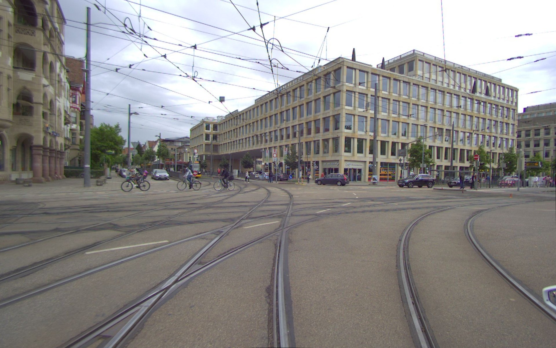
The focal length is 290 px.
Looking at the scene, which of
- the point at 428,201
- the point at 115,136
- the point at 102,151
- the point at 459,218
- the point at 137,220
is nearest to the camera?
the point at 137,220

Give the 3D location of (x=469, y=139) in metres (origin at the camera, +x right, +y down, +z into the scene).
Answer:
(43.38, -7.98, 65.24)

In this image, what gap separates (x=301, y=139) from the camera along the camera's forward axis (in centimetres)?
5703

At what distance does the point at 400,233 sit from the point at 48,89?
110ft

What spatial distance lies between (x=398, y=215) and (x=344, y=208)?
2.38 metres

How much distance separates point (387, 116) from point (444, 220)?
153 ft

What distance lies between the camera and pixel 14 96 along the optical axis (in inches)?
931

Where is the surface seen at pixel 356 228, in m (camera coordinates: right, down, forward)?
(2.07, 1.35, 7.70)

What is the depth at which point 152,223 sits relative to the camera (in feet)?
26.4

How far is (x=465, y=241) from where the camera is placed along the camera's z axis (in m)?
6.46

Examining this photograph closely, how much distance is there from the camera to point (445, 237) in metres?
6.78

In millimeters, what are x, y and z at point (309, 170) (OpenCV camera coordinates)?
(5675, -1016, 54486)

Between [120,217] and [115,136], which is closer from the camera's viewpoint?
[120,217]

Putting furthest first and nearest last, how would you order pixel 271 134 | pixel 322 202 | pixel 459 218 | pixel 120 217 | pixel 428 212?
pixel 271 134
pixel 322 202
pixel 428 212
pixel 459 218
pixel 120 217

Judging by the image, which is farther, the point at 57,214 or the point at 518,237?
the point at 57,214

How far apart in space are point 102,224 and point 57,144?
1208 inches

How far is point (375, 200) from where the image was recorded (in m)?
15.5

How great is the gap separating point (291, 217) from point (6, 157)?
26644 millimetres

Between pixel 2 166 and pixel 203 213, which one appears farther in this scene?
pixel 2 166

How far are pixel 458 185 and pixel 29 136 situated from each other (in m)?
45.5

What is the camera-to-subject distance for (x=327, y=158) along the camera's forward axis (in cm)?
5012

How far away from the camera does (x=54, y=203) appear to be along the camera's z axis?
11381mm

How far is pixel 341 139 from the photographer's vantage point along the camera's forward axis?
1847 inches
